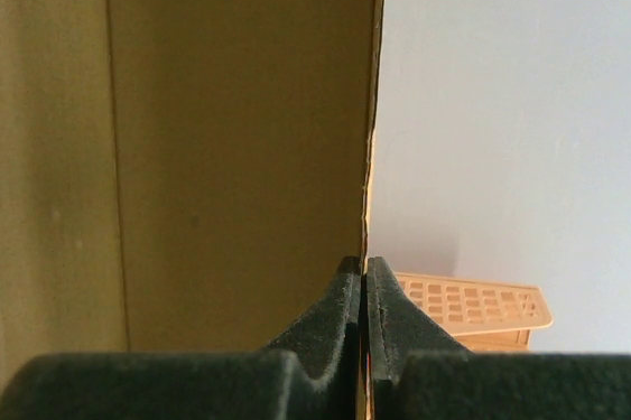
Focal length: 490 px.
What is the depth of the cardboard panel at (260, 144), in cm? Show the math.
Physical span ≈ 8.9 cm
Edges: (117, 144), (368, 144)
Apparent span = 368 - 117 = 251 px
Distance from the camera = focal length × physical span / apparent span = 490 × 8.9 / 251 = 17.4 cm
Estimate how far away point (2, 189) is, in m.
0.132
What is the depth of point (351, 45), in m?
0.157
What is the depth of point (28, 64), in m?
0.136
